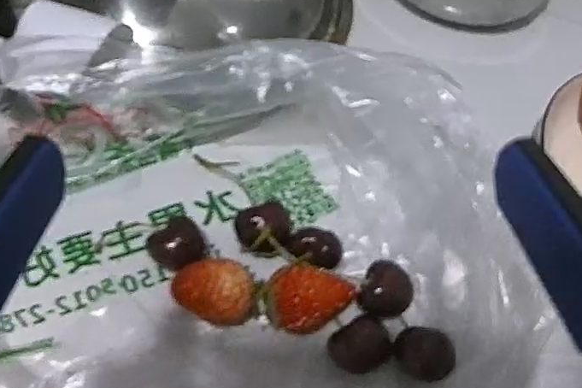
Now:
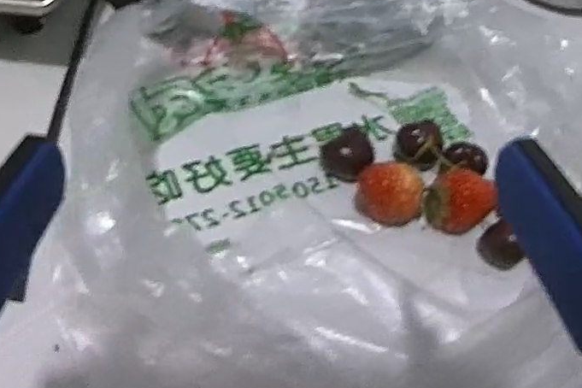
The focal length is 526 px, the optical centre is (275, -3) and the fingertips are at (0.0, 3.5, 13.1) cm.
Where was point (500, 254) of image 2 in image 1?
[354, 358]
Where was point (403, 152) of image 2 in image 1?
[242, 240]
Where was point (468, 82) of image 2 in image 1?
[332, 145]
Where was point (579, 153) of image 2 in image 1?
[457, 229]
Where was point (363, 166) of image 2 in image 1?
[188, 262]
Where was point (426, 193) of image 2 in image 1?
[262, 291]
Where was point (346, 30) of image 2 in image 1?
[176, 101]
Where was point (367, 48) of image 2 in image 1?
[206, 117]
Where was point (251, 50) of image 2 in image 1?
[80, 128]
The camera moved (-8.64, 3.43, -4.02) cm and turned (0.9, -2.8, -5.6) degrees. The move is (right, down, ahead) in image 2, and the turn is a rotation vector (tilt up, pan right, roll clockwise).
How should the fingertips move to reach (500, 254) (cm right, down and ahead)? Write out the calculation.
In image 1: (354, 358)
Lens distortion: too large to triangulate
Depth by eye ≈ 21.7 cm
Right of the camera ≈ 10.9 cm
Down from the camera ≈ 12.5 cm
From the fingertips = (right, down, depth) - fingertips = (10.9, 12.5, 21.7) - (0.0, 3.5, 13.1) = (10.9, 9.0, 8.6) cm
Would the fingertips close on that exact spot? no
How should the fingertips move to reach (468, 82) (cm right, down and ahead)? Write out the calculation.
In image 1: (332, 145)
Lens distortion: too large to triangulate
Depth by eye ≈ 31.9 cm
Right of the camera ≈ 12.4 cm
Down from the camera ≈ 5.5 cm
From the fingertips = (right, down, depth) - fingertips = (12.4, 5.5, 31.9) - (0.0, 3.5, 13.1) = (12.4, 2.0, 18.8) cm
Would the fingertips close on that exact spot? no
